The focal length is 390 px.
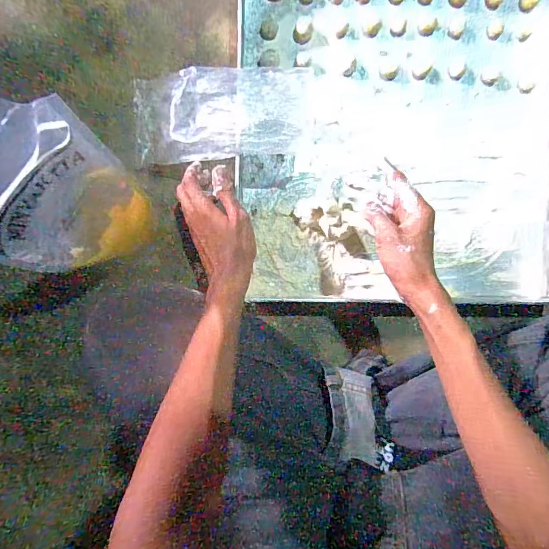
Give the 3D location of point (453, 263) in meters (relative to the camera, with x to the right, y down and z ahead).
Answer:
(0.258, -0.015, 0.545)

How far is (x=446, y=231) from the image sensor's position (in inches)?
21.36

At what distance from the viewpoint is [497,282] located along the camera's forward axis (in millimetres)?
539

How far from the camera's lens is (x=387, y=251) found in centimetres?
38.2

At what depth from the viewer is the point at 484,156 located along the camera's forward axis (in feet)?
1.76

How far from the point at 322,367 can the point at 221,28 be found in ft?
1.48

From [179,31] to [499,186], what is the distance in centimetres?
47.9

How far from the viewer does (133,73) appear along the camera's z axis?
1.722ft

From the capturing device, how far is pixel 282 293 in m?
0.53

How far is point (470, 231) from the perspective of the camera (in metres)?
0.55

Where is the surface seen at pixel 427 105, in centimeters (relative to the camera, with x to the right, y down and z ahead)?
(21.3, -23.1, 53.6)

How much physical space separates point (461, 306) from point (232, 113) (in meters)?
0.39

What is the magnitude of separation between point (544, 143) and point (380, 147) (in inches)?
9.30

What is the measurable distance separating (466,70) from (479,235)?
224 mm

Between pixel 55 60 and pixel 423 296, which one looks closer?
pixel 423 296

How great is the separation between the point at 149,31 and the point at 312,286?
1.280ft

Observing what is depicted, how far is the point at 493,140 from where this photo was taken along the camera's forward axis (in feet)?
1.77

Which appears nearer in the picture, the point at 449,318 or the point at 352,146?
the point at 449,318

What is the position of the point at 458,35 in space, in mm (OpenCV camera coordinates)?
(252, -324, 532)

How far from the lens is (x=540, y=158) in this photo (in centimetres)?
53.9

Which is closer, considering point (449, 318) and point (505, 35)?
point (449, 318)
